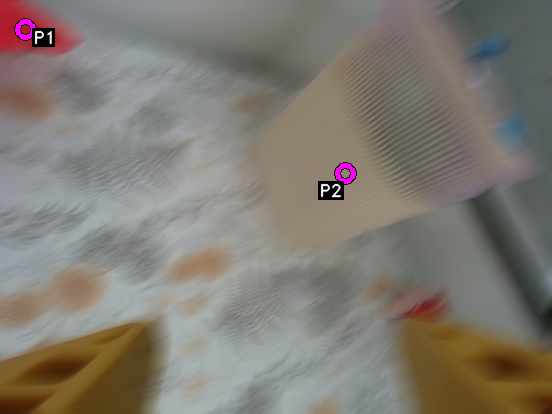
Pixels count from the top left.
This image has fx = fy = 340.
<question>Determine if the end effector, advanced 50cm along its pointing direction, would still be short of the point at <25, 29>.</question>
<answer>No.</answer>
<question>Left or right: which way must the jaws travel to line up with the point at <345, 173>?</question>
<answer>Right.</answer>
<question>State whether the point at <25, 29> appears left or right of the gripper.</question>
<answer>Left.</answer>
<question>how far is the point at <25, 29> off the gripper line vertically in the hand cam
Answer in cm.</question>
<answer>Up by 8.7cm.</answer>
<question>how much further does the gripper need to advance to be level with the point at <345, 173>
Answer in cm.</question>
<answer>~28.9cm.</answer>
